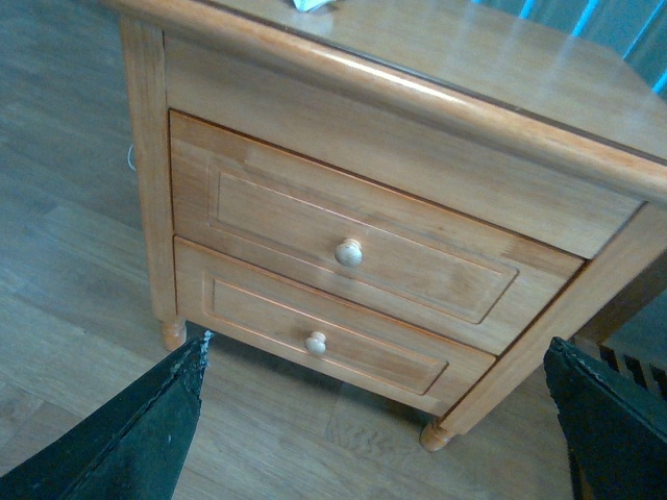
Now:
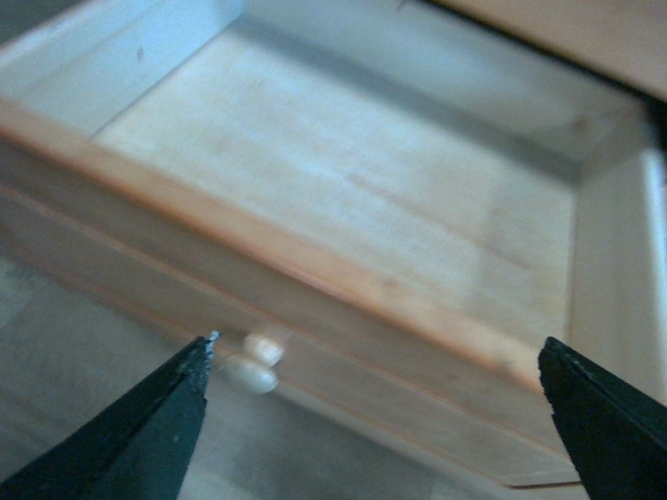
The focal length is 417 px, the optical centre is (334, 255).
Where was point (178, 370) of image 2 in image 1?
on the gripper
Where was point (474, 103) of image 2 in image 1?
hidden
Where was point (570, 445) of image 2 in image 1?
on the gripper
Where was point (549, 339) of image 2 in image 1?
on the gripper
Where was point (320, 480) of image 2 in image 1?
out of view
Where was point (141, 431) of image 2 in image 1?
on the gripper
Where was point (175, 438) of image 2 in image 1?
on the gripper
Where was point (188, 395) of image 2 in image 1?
on the gripper
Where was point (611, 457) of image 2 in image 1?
on the gripper
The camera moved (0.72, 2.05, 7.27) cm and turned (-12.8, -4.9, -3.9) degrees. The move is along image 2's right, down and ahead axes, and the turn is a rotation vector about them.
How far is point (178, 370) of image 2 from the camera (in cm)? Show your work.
Same point in image 1: it moves with the camera, so can't triangulate
Estimated depth ≈ 8.3 cm
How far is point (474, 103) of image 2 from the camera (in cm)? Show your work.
Same point in image 1: hidden, so can't triangulate
Estimated depth ≈ 36.0 cm
